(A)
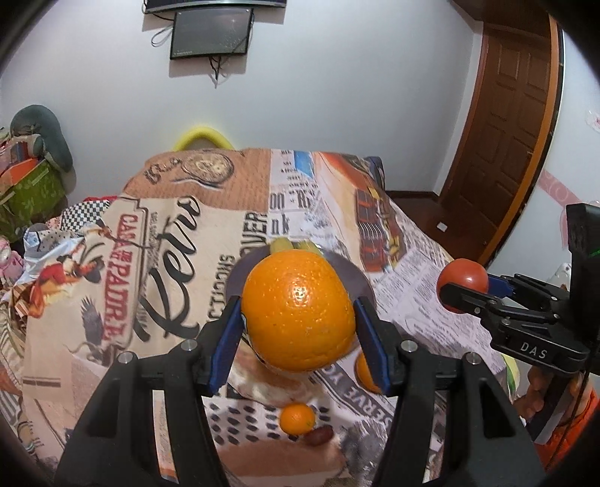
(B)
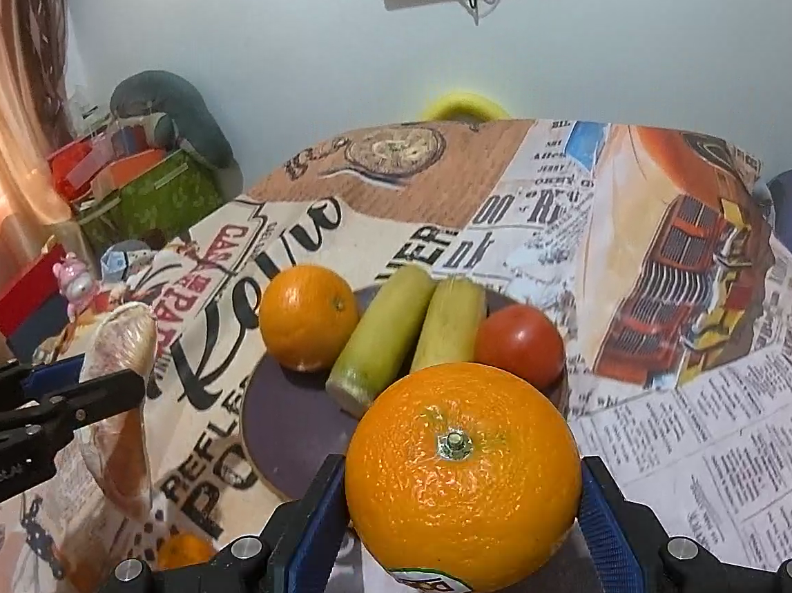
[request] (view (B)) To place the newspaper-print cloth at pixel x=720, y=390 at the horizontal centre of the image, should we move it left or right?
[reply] Left
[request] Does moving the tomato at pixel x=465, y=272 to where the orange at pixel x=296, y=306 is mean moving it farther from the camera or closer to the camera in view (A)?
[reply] Closer
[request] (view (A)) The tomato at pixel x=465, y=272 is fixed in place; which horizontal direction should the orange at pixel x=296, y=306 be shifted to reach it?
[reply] Right
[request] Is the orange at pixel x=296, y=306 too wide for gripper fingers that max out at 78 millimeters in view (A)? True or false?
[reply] False
